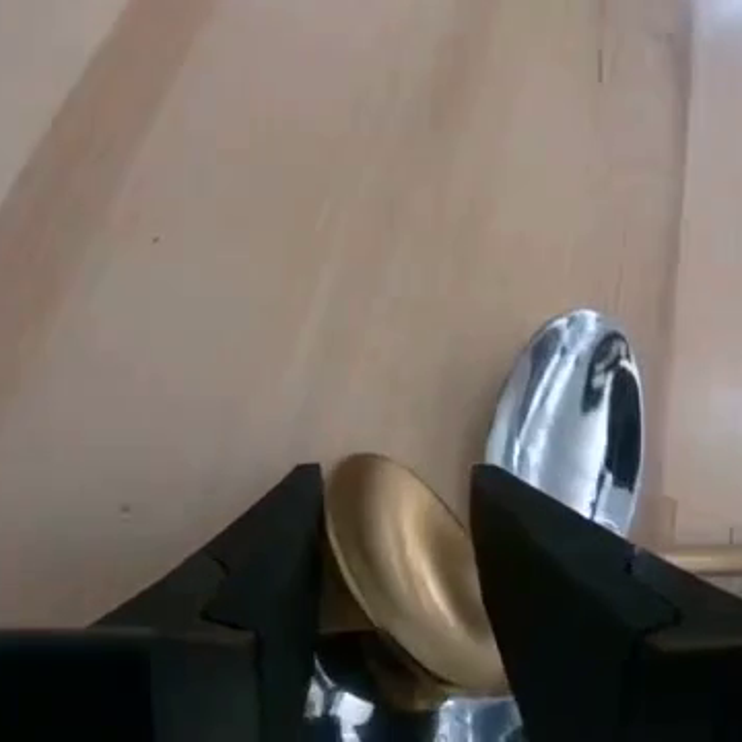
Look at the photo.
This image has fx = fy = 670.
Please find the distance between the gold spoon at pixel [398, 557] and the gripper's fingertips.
approx 2.0 centimeters

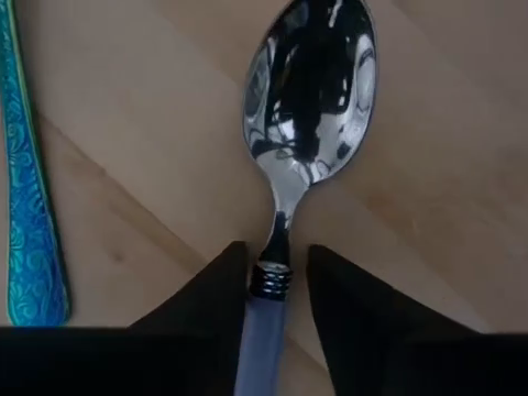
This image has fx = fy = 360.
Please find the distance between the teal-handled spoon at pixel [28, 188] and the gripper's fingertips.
approx 7.7 centimeters

